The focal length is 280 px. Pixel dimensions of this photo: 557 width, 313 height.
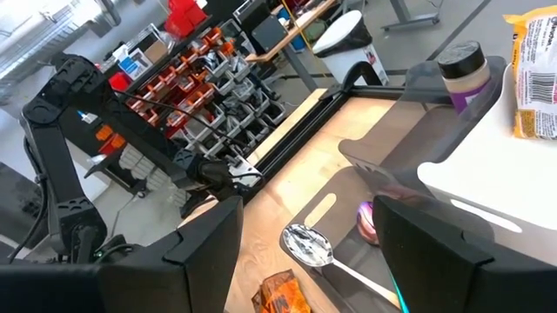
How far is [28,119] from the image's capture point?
39.9cm

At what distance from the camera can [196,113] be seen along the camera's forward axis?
7.198 feet

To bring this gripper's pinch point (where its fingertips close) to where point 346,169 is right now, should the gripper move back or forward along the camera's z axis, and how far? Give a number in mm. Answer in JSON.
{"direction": "forward", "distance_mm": 257}

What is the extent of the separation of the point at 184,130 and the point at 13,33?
3.356 metres

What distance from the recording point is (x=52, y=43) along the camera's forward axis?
13.348 feet

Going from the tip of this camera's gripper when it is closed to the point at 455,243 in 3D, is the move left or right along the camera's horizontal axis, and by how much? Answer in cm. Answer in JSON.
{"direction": "right", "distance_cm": 3.1}

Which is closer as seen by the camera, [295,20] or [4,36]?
[295,20]

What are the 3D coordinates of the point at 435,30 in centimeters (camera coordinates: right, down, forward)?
(137.1, -112.8, 245.1)

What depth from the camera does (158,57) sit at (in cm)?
200.2

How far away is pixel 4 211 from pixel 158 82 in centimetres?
437.0

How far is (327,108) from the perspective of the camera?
669 mm

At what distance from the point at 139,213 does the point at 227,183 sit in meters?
3.825

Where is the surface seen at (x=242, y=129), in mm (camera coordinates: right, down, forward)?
(-302, -240, 2273)

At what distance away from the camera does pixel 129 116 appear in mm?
504

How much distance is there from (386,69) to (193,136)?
1.775 m

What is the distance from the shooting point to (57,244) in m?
0.381

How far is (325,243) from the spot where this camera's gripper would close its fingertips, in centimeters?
24.5

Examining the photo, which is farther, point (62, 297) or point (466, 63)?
point (466, 63)

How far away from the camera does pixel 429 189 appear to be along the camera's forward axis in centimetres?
27.5

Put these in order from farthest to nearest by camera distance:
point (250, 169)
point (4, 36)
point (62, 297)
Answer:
point (4, 36), point (250, 169), point (62, 297)

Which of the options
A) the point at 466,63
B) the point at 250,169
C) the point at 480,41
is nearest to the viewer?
the point at 466,63

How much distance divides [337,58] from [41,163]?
1969mm

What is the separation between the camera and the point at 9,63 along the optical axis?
380.6cm

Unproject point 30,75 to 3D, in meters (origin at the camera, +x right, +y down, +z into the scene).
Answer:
(-3.831, -1.285, 4.263)

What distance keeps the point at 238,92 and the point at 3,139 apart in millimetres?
4444

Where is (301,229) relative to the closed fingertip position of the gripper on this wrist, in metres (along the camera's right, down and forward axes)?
(0.016, 0.069, 0.237)

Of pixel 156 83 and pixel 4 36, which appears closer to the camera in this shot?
pixel 156 83
